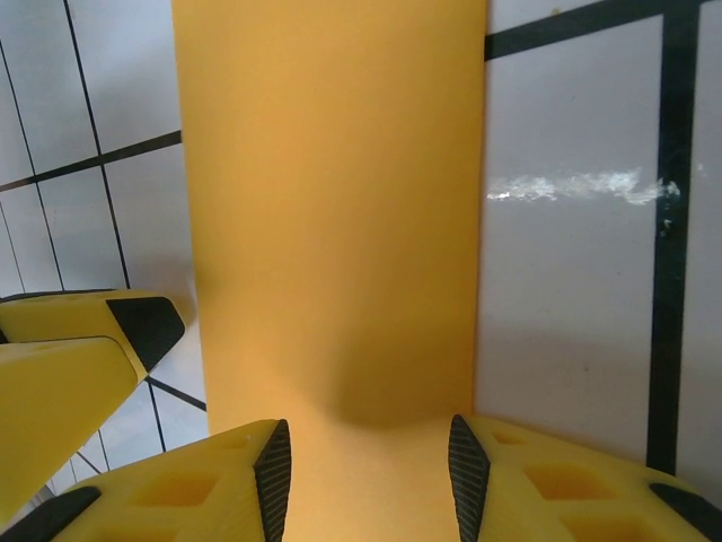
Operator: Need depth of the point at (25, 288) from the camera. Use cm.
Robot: 32.9
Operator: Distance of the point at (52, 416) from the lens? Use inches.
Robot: 3.8
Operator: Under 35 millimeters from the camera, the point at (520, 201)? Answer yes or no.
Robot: no
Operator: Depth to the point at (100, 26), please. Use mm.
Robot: 160
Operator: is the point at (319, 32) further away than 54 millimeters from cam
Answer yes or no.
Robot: yes
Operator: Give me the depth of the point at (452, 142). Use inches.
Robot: 3.2
